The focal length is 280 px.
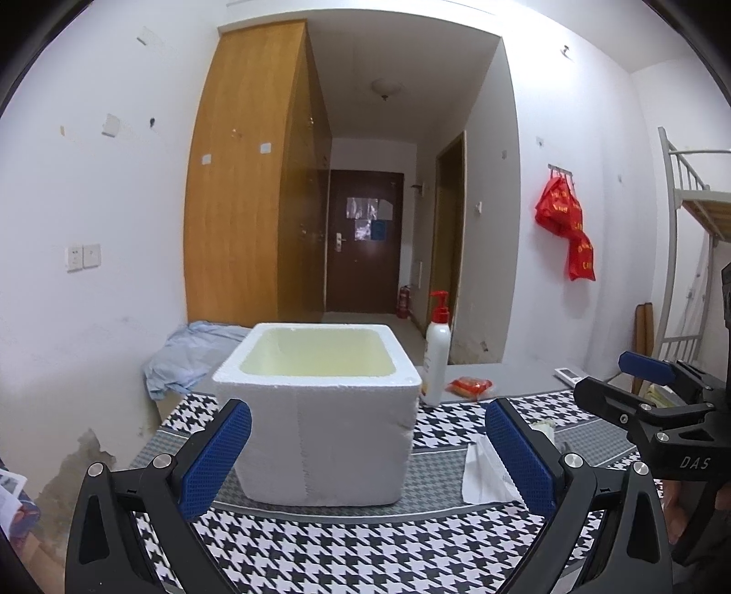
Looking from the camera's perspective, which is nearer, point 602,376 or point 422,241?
point 602,376

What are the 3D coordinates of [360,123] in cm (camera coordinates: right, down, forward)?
(-9.4, -244.0, 292.2)

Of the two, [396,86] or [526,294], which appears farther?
[396,86]

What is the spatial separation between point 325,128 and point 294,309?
2239 millimetres

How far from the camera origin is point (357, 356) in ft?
1.233

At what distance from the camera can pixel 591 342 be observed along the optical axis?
4.923 ft

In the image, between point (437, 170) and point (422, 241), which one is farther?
point (422, 241)

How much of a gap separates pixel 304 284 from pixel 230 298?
36.46 inches

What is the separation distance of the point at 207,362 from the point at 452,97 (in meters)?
2.927

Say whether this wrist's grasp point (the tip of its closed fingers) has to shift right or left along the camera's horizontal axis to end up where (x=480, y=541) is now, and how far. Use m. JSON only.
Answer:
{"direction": "right", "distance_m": 0.116}

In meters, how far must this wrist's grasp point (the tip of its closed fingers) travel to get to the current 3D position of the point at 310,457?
0.147

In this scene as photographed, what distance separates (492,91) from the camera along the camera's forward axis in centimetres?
130.6

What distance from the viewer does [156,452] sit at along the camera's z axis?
28.3cm

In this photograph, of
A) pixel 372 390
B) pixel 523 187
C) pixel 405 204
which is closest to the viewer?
pixel 372 390

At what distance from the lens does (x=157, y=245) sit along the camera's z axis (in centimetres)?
107.3

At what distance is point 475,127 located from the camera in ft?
5.484

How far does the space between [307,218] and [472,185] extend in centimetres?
135.7

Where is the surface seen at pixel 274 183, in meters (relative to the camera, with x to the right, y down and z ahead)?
(-0.482, -0.693, 1.280)

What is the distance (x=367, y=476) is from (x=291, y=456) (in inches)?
3.05

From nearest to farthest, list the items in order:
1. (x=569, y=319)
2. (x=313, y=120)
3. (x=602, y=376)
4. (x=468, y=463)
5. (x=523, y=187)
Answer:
(x=468, y=463) → (x=523, y=187) → (x=569, y=319) → (x=602, y=376) → (x=313, y=120)

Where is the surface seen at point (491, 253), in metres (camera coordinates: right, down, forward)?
(0.790, -0.411, 1.646)

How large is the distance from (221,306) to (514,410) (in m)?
1.605

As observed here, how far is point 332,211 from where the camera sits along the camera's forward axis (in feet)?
12.175

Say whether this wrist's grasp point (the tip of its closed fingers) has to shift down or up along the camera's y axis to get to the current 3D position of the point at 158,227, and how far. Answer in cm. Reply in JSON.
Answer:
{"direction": "up", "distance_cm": 48.2}

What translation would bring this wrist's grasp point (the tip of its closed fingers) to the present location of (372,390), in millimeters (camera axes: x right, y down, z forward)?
(4, 24, 90)

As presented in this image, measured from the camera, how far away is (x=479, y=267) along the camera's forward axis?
182.6 centimetres

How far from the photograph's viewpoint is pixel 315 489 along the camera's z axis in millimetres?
245
